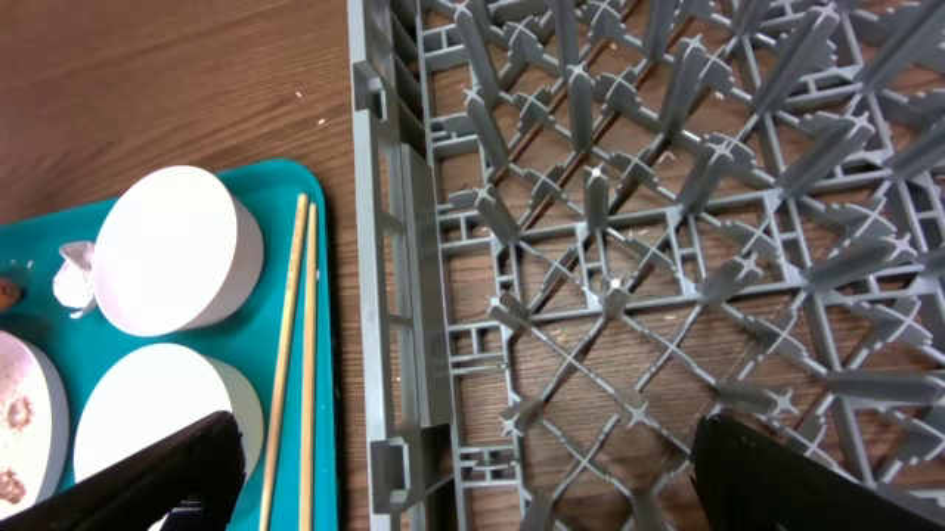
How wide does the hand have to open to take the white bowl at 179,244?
approximately 119 mm
